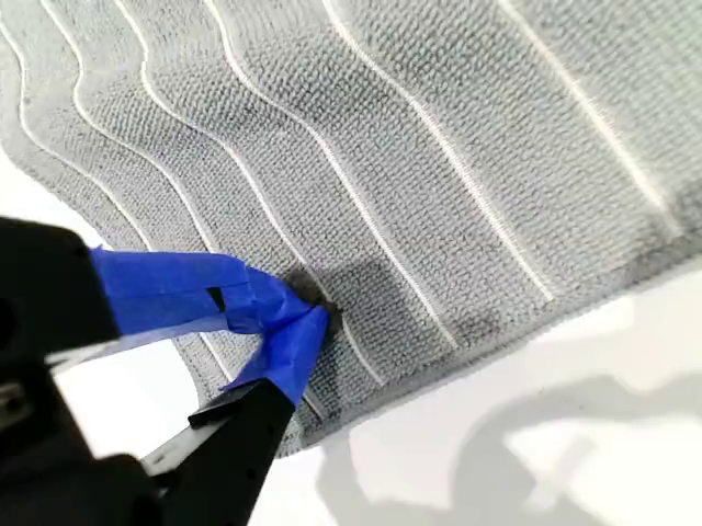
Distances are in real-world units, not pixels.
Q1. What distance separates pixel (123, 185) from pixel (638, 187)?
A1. about 6.4 inches

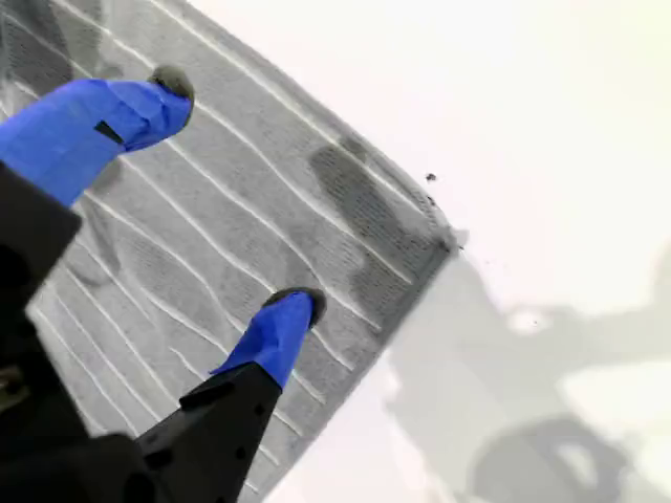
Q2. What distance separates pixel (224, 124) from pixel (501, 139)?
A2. about 4.1 inches

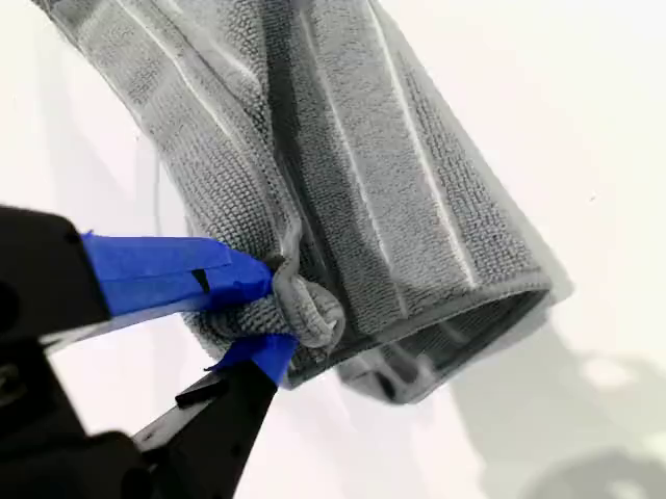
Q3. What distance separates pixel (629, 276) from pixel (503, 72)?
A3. about 3.1 inches

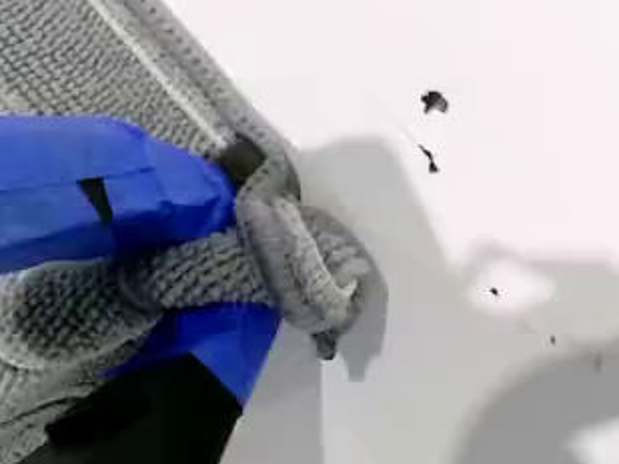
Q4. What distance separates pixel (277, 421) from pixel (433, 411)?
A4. about 1.1 inches

